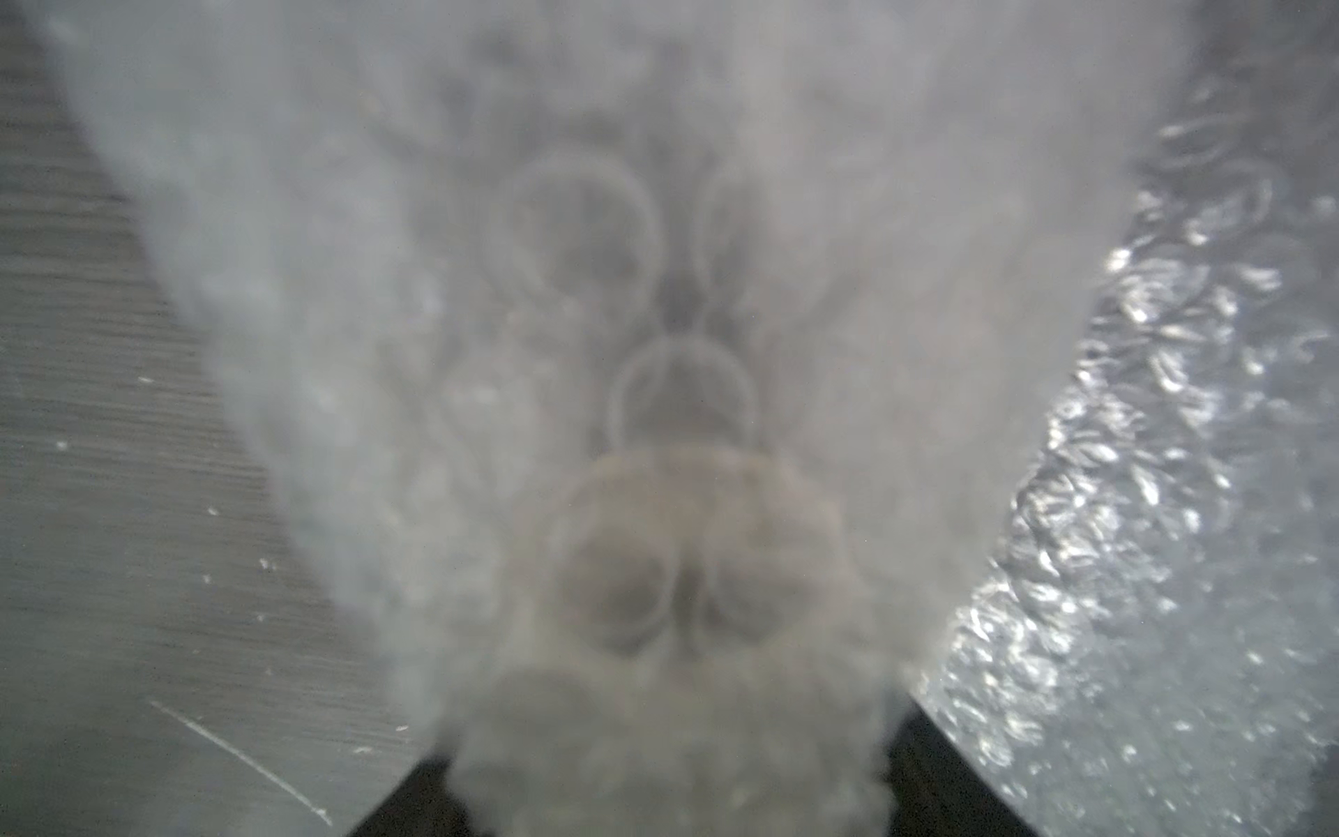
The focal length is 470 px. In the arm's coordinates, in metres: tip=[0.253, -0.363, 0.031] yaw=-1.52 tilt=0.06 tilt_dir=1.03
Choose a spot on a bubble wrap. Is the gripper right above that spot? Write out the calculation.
Bubble wrap: pixel (1132, 690)
Going straight down, the gripper lands at: (678, 604)
Offset right in the picture ≈ 0.103 m
Offset up in the picture ≈ -0.014 m
Picture right, in the arm's axes = (cos(yaw), sin(yaw)) = (cos(-1.52), sin(-1.52)) = (0.051, -0.999)
Picture up, in the arm's axes = (-sin(yaw), cos(yaw)) = (0.999, 0.051)
Move = offset right × picture right + offset up × picture up = 0.103 × (0.051, -0.999) + (-0.014) × (0.999, 0.051) = (-0.009, -0.104) m
Goal = tip + move = (0.253, -0.363) + (-0.009, -0.104) = (0.244, -0.467) m
Length of the move = √((-0.009)² + (-0.104)²) = 0.104 m
Lined up (within 0.02 m)? 0.104 ≥ 0.02, so no
